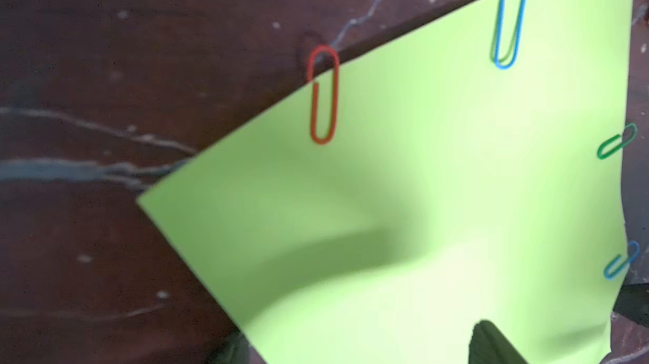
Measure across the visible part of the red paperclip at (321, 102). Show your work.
Physical size ≈ 2.3 cm
Endpoints: (320, 144), (324, 44)
Apparent size = √((324 − 320)² + (144 − 44)²) = 100 px
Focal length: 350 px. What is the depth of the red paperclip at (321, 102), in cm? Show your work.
Depth = focal length × physical size / apparent size = 350 × 2.3 / 100 = 8.0 cm
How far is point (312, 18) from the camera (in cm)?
7.9
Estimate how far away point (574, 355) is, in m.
0.173
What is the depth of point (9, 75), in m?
0.061
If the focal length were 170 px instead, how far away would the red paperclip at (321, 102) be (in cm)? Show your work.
Depth = focal length × physical size / apparent size = 170 × 2.3 / 100 = 3.9 cm
